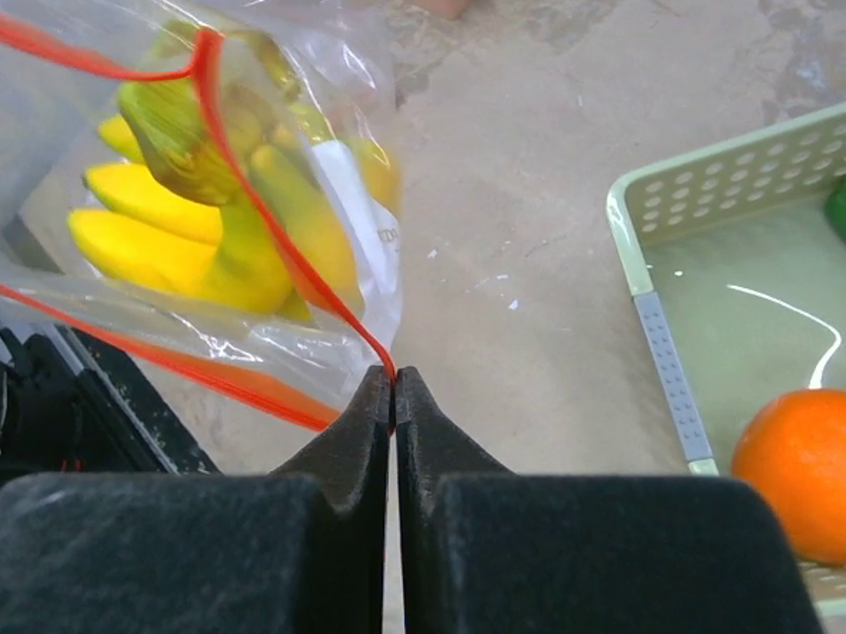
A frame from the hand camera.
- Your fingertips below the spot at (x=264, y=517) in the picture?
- No.
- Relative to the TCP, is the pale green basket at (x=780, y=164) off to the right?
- yes
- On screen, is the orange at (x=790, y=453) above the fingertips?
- No.
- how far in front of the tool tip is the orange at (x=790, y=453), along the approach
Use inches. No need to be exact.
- Approximately 1 in.
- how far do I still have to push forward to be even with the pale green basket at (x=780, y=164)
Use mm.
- 163 mm along the approach axis.
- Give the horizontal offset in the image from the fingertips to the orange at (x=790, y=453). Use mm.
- 175 mm right, approximately.
